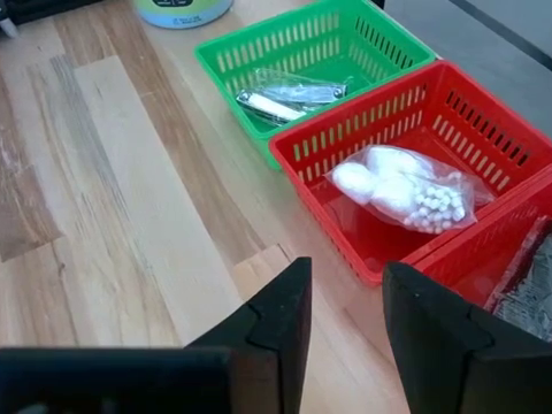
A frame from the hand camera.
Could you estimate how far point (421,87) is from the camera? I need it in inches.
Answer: ~10.5 in
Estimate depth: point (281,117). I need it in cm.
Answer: ~31.0 cm
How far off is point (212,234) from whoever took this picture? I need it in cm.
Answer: ~27.1 cm
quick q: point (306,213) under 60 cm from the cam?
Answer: yes
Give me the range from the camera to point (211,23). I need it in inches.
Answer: ~16.0 in
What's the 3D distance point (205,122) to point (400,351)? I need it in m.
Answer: ~0.282 m
